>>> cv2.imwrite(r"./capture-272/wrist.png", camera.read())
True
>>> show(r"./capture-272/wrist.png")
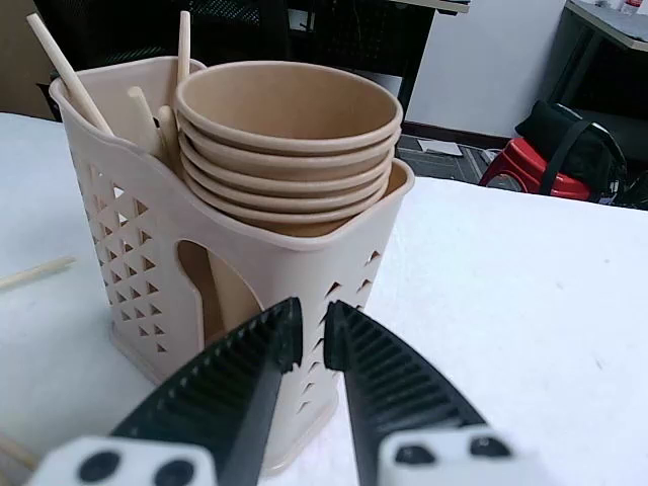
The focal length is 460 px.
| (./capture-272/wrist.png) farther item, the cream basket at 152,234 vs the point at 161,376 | the point at 161,376 |
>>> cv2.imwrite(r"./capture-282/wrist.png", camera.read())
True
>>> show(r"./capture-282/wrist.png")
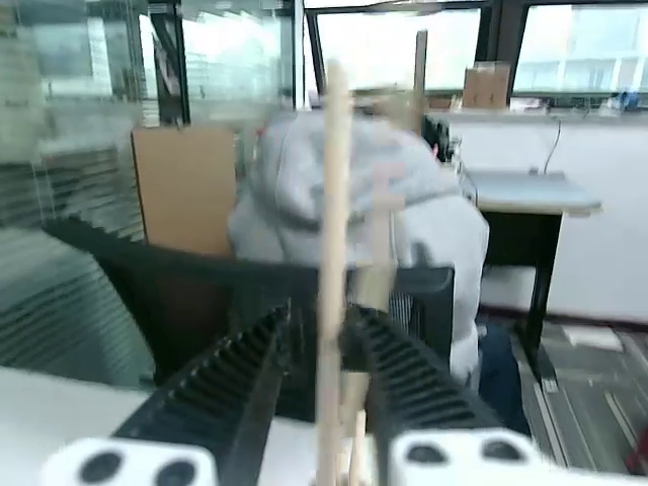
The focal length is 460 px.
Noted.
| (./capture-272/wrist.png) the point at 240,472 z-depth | 8.4 centimetres |
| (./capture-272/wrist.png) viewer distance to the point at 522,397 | 29.3 centimetres |
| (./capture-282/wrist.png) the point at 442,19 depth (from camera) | 181.2 centimetres |
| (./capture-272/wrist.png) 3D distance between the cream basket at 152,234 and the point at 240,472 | 12.1 centimetres |
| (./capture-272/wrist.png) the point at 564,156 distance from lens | 115.6 centimetres |
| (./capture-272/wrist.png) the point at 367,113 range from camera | 17.0 centimetres |
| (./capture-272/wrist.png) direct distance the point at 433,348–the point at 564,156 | 102.9 centimetres |
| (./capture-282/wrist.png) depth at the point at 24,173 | 82.2 centimetres |
